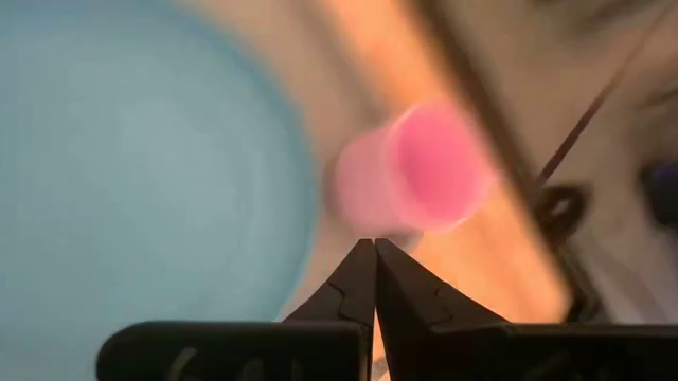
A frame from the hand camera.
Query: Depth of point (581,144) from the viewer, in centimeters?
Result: 237.5
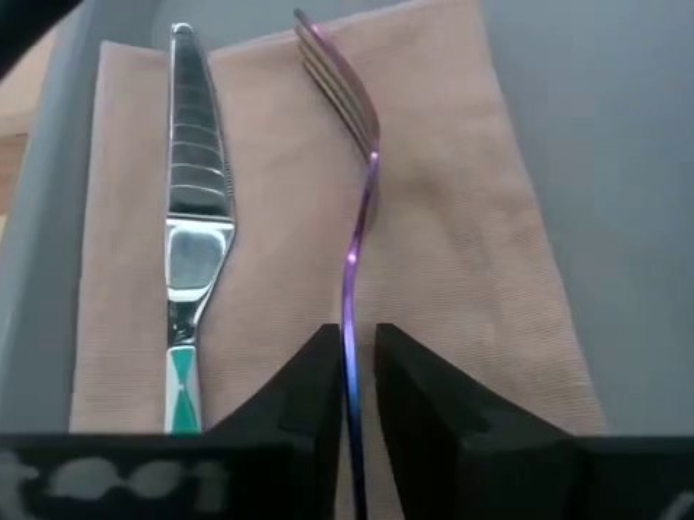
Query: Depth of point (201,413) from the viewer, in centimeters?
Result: 10.4
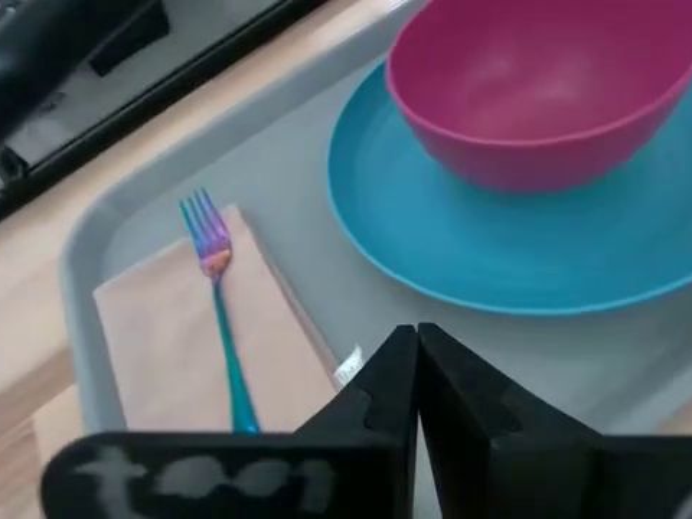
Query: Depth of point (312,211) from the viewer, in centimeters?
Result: 33.1
